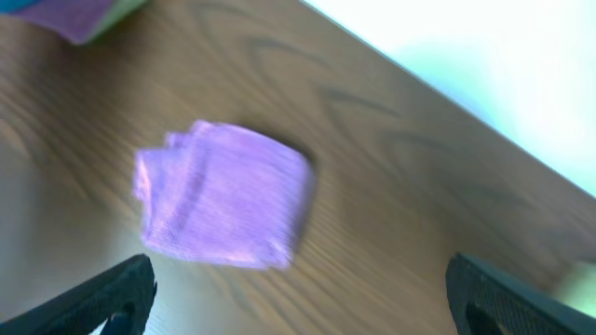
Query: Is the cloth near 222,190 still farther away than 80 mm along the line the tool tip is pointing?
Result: yep
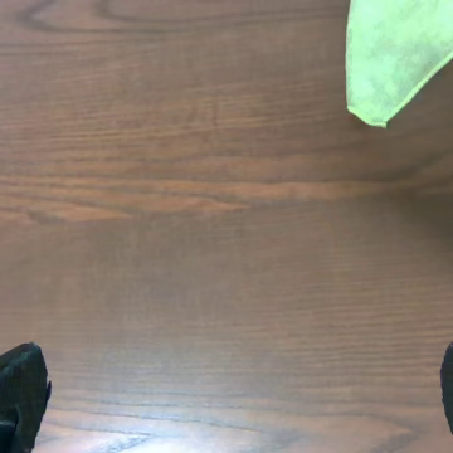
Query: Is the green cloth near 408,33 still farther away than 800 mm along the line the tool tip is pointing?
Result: nope
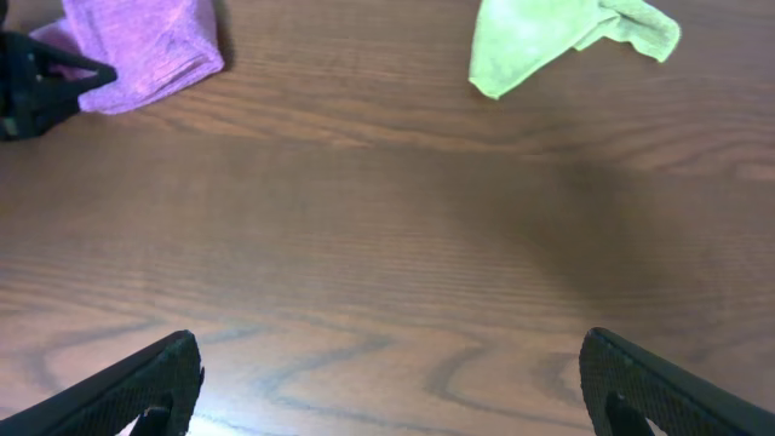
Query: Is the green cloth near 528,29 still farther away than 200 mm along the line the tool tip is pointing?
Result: yep
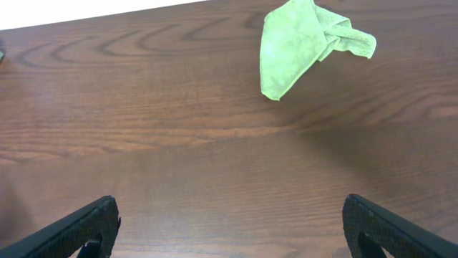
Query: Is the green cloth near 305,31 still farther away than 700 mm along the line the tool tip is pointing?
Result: nope
